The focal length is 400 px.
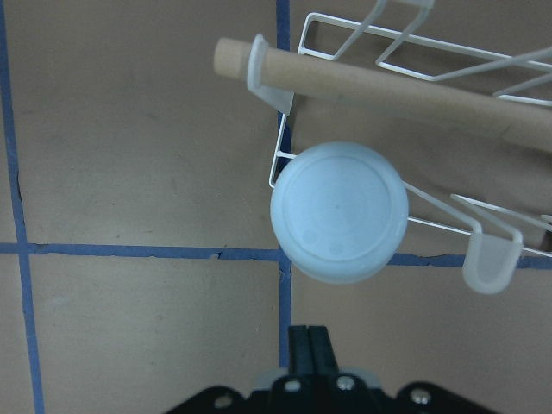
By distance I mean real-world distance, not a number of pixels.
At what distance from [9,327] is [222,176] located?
0.254 metres

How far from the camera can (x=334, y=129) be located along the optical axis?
1.026 feet

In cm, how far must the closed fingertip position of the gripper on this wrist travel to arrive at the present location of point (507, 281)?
8.6

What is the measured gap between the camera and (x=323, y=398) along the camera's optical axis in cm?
10.8

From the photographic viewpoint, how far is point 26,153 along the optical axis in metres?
0.345

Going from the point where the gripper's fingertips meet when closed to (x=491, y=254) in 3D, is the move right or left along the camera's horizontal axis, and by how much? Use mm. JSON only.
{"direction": "right", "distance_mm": 75}

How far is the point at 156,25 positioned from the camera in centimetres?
31.6

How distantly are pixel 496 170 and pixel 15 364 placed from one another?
46.2 cm

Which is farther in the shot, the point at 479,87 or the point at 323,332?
the point at 479,87

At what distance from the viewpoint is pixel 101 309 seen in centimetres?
35.9

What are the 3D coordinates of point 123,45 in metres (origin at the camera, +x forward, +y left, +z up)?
(0.321, 0.127, 0.129)

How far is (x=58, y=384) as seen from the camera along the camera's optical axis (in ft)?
1.235

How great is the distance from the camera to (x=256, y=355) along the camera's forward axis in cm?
34.8

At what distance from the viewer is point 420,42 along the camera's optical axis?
29.5 cm

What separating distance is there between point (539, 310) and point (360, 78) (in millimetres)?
281

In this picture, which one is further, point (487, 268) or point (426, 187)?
point (426, 187)

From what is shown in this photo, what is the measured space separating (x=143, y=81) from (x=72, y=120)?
7.2 cm

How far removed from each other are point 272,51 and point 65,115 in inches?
10.39

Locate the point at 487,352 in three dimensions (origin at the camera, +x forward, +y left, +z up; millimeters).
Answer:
(325, -169, -121)

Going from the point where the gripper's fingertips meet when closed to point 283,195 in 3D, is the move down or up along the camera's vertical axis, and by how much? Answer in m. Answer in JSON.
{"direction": "up", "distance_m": 0.064}

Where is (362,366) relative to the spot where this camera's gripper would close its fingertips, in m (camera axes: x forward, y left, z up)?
(0.180, -0.059, -0.078)

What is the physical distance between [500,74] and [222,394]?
0.297m

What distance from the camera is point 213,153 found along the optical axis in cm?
32.6

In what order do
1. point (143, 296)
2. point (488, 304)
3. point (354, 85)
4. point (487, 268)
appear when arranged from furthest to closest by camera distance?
point (143, 296), point (488, 304), point (487, 268), point (354, 85)

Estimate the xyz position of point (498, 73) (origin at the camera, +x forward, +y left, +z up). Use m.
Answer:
(0.293, -0.160, 0.096)

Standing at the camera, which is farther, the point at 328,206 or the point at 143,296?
the point at 143,296

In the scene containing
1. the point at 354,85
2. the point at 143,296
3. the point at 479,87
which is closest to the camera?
the point at 354,85
